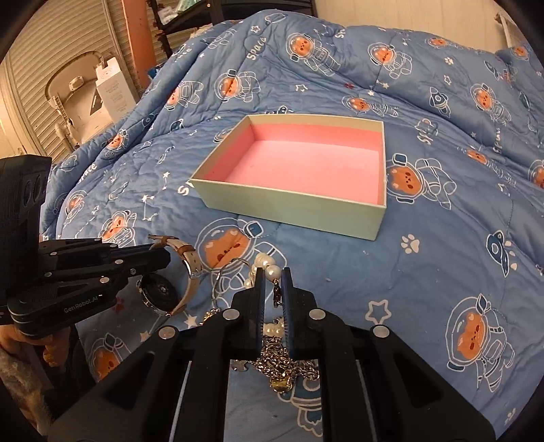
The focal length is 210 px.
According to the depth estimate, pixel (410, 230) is 6.9 inches from the camera.
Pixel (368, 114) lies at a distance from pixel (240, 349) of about 16.9 inches.
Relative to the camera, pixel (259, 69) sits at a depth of 15.4 inches.
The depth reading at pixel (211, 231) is 8.8 inches.
